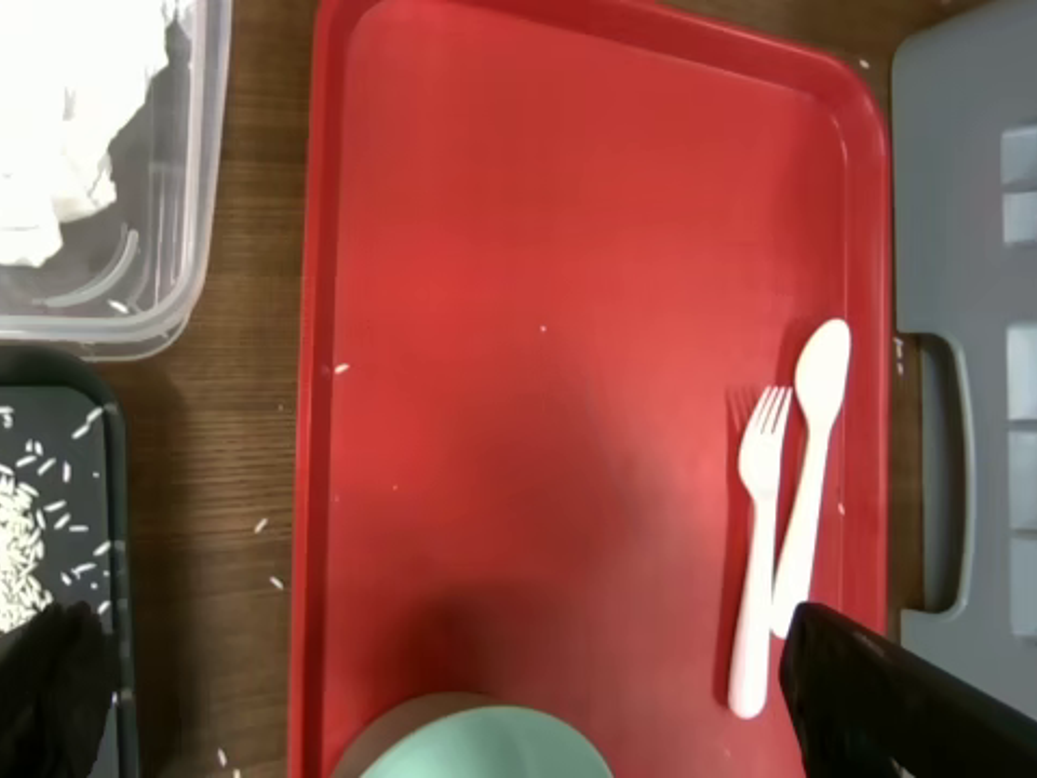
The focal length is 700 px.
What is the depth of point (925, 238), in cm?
37.1
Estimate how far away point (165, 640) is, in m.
0.250
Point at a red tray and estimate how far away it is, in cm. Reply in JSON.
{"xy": [599, 165], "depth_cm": 31.5}
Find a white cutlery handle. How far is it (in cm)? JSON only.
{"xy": [746, 692], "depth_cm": 33.0}
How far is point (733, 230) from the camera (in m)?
0.342
